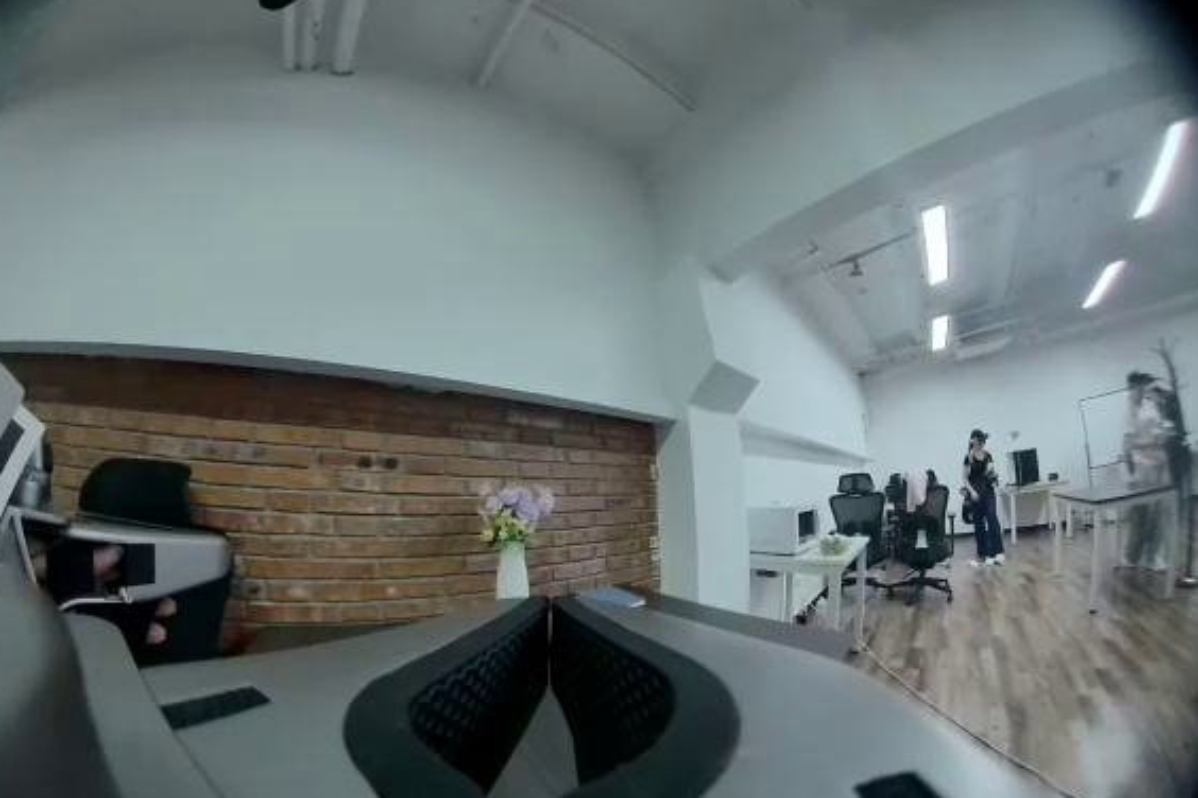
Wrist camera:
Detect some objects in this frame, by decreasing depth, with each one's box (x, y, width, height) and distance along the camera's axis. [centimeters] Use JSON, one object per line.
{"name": "white microwave", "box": [748, 505, 72, 51], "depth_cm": 139.6}
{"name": "white table", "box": [750, 535, 119, 117], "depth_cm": 124.1}
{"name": "white vase", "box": [497, 541, 32, 57], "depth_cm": 82.8}

